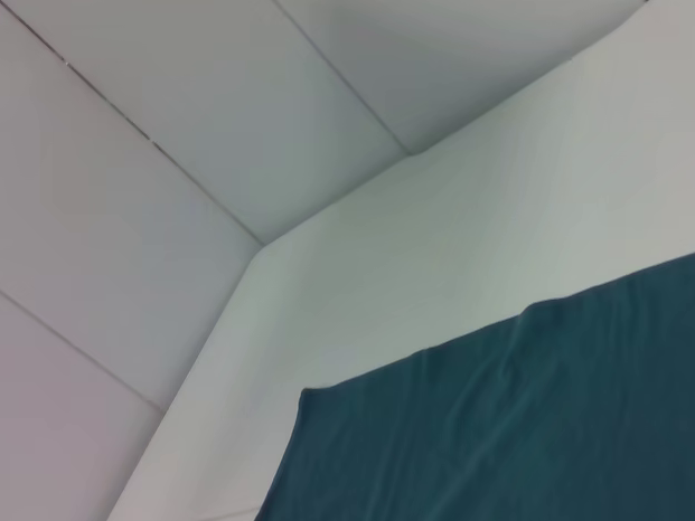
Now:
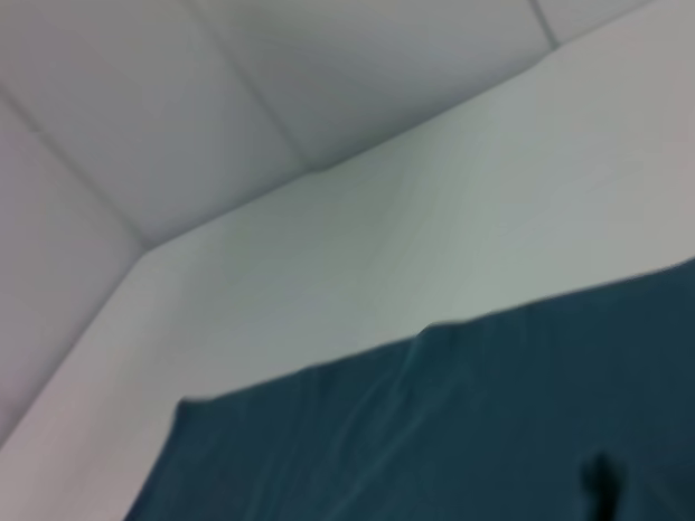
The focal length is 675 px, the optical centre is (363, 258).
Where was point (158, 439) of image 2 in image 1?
[288, 425]
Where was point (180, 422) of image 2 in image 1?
[305, 410]
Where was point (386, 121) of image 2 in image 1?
[474, 99]
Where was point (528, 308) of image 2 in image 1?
[629, 280]
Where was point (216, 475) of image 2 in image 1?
[343, 457]
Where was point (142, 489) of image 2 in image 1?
[279, 471]
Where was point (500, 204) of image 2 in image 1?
[595, 174]
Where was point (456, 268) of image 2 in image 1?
[554, 245]
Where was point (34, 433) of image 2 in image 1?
[179, 424]
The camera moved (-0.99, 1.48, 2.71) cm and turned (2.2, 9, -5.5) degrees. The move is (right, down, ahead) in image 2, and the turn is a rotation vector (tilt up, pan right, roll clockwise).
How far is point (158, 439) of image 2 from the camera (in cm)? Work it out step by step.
Match in image 1: (288, 425)
Lens distortion: small
With the camera's turn undone = (288, 425) rotated by (-2.2, -9, 5.5) degrees = (159, 445)
Parallax in y = 445 − 439 = 6 px, too small to triangulate
Depth ≈ 68.1 cm
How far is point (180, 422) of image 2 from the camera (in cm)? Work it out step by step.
Match in image 1: (305, 410)
Lens distortion: small
With the camera's turn undone = (305, 410) rotated by (-2.2, -9, 5.5) degrees = (179, 430)
Parallax in y = 430 − 422 = 8 px, too small to triangulate
Depth ≈ 68.1 cm
